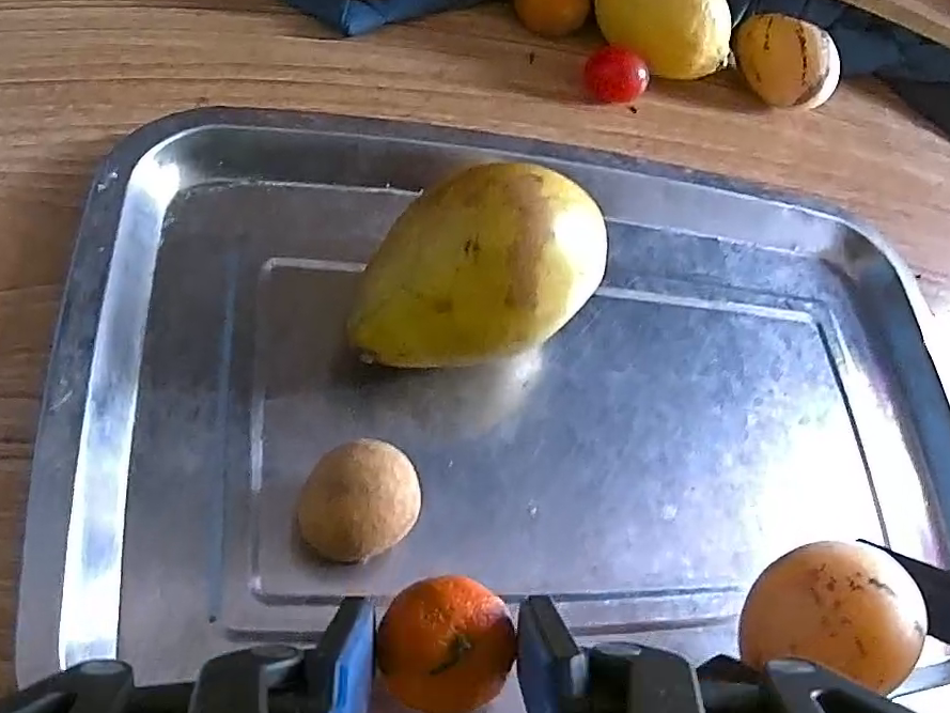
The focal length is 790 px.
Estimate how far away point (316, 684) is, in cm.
10.1
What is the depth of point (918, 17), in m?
0.321
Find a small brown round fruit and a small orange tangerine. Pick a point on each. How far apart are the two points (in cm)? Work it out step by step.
Small brown round fruit: at (359, 500), depth ≈ 17.8 cm
Small orange tangerine: at (445, 645), depth ≈ 13.5 cm
Difference across the image ≈ 2.9 cm
Depth difference = 17.8 - 13.5 = 4.3 cm
Distance = sqrt(difference across the image^2 + depth difference^2) = sqrt(2.9^2 + 4.3^2) = 5.2 cm
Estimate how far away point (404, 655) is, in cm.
13.7
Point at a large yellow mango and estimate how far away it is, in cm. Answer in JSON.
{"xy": [479, 263], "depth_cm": 18.9}
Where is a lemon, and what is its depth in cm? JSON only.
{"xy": [664, 12], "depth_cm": 28.8}
